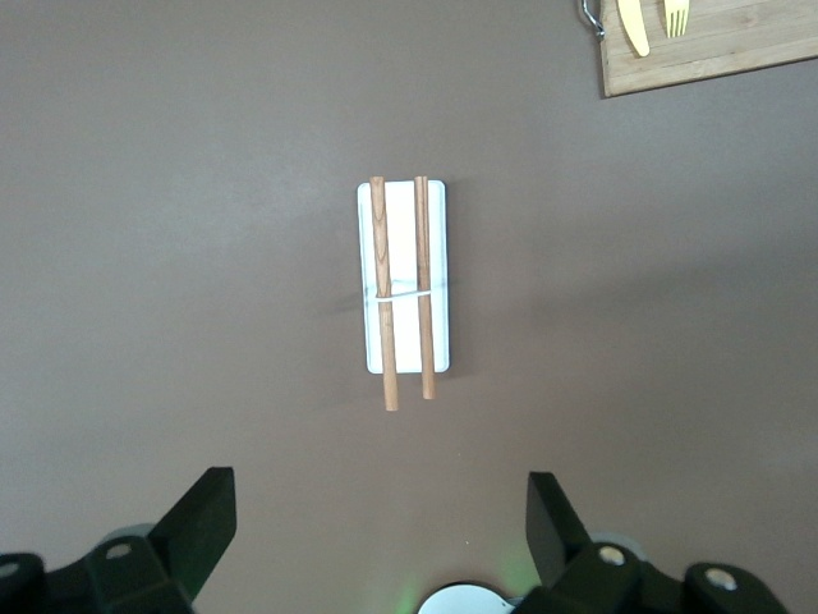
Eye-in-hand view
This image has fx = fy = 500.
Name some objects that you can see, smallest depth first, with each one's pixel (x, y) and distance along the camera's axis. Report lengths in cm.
- wooden stick: [421, 183], 50.2 cm
- wooden tray: [721, 37], 54.8 cm
- white rectangular tray: [400, 211], 59.5 cm

